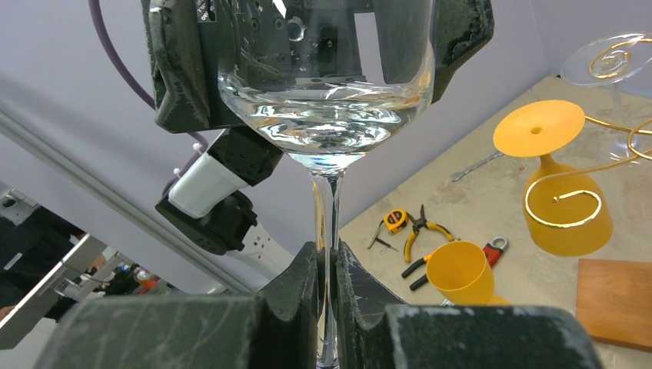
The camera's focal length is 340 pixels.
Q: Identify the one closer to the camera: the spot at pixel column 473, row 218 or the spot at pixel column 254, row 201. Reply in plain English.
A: The spot at pixel column 473, row 218, I think.
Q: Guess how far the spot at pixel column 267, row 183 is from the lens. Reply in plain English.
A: Roughly 861 mm.
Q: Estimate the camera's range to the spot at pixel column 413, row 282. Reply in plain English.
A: Looks like 687 mm.
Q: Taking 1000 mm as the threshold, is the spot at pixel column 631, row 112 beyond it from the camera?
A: No.
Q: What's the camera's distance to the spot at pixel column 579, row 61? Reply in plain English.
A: Somewhere near 340 mm.
